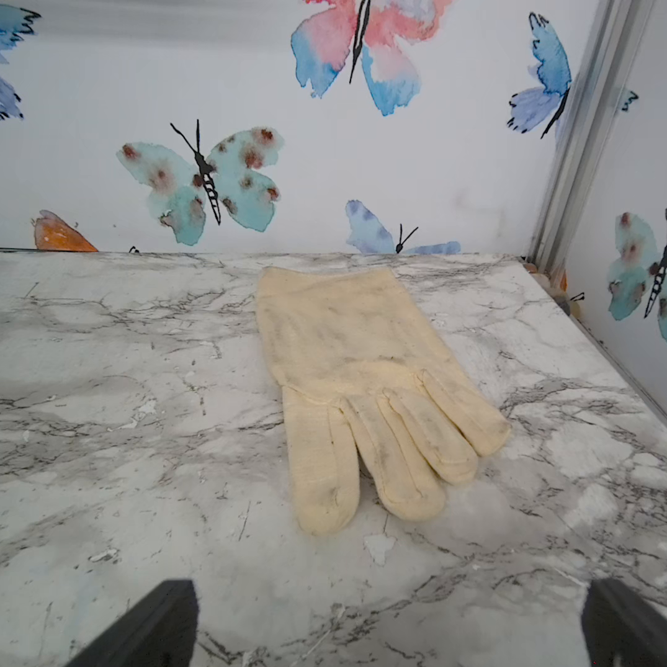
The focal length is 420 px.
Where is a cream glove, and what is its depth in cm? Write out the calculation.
Position in the image: (362, 386)
Edges: (283, 407), (463, 370)
Span in the image = √((463 − 283)² + (407 − 370)²) = 184 px
Actual span ≈ 12.1 cm
Distance from the camera = focal length × actual span / span in the image = 420 × 12.1 / 184 = 27.6 cm
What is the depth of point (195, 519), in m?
0.207
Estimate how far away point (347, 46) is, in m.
0.365
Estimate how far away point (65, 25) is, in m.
0.335
